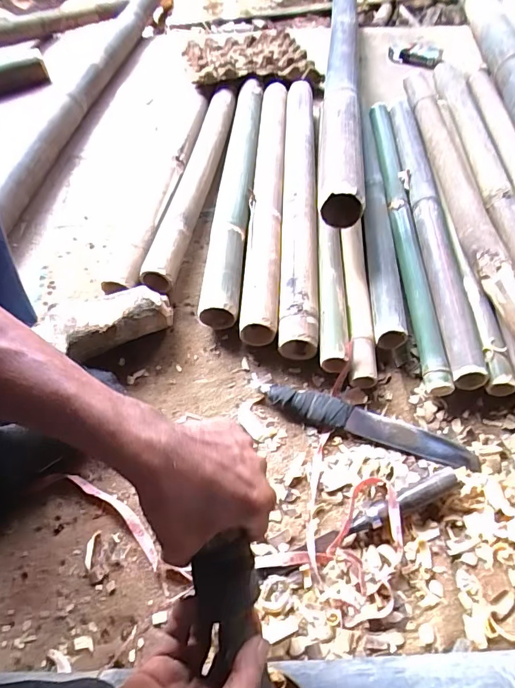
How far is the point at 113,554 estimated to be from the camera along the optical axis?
0.49 metres

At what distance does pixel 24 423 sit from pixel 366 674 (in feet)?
1.11

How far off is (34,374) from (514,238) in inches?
26.41

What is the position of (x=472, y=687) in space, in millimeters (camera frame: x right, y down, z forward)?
(171, 272, 354)

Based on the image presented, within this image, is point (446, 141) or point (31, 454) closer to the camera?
point (31, 454)

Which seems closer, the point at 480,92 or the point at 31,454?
the point at 31,454

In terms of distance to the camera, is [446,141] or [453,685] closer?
[453,685]

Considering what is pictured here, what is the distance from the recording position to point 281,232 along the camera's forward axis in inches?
27.06

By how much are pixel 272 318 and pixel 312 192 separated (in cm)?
26.0

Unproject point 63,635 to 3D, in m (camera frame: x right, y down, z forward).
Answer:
(-0.198, 0.297, 0.454)

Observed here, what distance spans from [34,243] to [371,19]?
1.50 metres

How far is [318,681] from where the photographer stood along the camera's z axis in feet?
1.22

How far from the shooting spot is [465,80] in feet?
3.03

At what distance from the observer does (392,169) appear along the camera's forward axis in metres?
0.77

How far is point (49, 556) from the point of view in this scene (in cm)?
49.7

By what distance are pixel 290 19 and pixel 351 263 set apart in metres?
1.39

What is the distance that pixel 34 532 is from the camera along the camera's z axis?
0.51 m

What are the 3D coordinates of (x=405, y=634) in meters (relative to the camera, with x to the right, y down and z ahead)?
(0.144, 0.282, 0.433)

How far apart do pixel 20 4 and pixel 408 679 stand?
244.8cm

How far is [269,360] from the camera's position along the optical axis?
61.4 cm

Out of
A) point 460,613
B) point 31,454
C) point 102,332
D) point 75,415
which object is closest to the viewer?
point 75,415

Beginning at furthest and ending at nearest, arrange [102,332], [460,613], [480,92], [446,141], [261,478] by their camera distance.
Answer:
1. [480,92]
2. [446,141]
3. [102,332]
4. [460,613]
5. [261,478]

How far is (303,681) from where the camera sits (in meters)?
0.37
